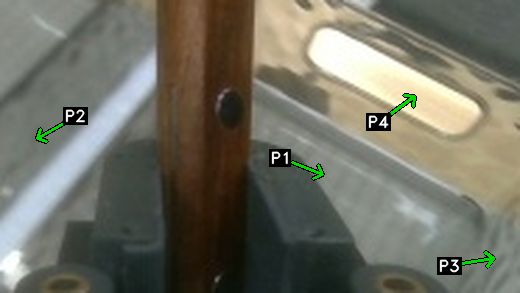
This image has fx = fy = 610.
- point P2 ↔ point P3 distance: 20 centimeters
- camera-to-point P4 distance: 30 centimeters
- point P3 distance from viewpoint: 28 centimeters
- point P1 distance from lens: 31 centimeters
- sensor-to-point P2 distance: 25 centimeters
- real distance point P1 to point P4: 6 centimeters
